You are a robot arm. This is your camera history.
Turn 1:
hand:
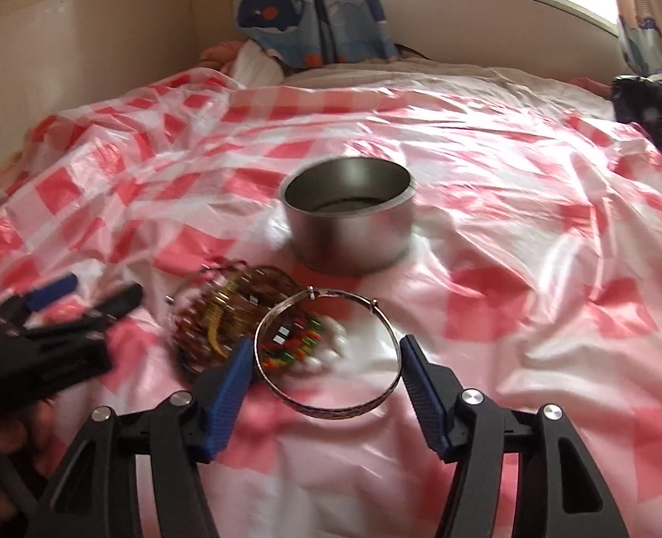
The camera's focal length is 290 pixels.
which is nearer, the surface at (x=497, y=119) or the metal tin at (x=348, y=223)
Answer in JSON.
{"answer": "metal tin at (x=348, y=223)"}
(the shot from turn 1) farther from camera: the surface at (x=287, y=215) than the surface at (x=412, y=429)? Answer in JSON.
{"answer": true}
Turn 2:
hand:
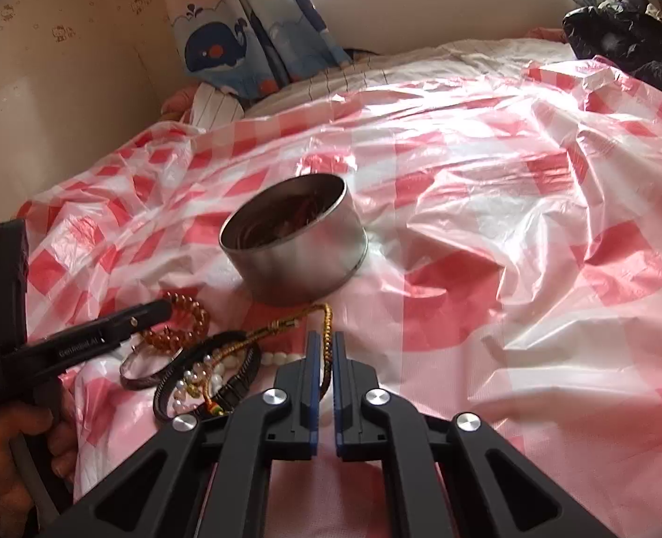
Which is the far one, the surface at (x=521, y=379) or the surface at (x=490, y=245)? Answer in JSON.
{"answer": "surface at (x=490, y=245)"}
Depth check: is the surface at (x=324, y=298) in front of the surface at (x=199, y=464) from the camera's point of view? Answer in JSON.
{"answer": false}
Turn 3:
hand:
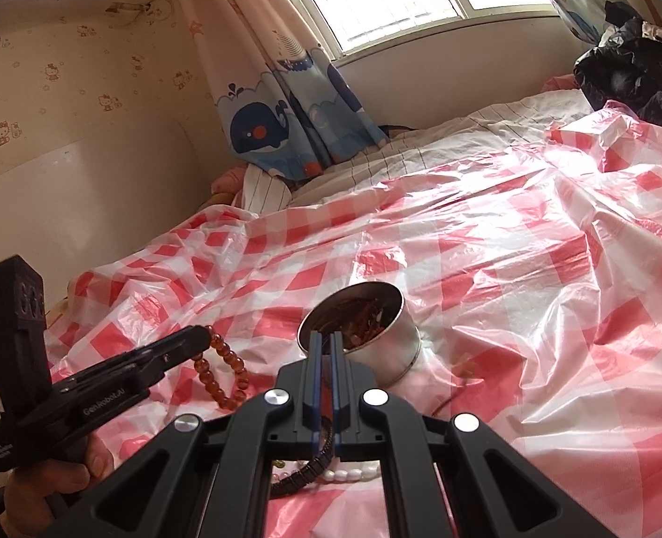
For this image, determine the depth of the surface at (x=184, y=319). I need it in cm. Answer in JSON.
{"answer_cm": 48.1}
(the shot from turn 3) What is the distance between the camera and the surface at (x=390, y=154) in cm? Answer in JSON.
{"answer_cm": 87.8}
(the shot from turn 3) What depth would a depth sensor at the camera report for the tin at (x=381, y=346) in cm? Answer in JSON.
{"answer_cm": 20.3}
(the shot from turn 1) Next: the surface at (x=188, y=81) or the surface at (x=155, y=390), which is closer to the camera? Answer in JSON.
{"answer": "surface at (x=155, y=390)"}
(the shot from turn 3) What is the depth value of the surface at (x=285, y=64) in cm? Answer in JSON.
{"answer_cm": 85.6}
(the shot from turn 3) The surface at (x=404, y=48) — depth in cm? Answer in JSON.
{"answer_cm": 85.6}
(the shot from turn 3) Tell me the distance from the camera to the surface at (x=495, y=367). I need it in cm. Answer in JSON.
{"answer_cm": 17.0}
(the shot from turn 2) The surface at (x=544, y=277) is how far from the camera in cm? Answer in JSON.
{"answer_cm": 12.0}
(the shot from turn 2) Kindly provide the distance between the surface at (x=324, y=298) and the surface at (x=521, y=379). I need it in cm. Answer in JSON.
{"answer_cm": 12.4}
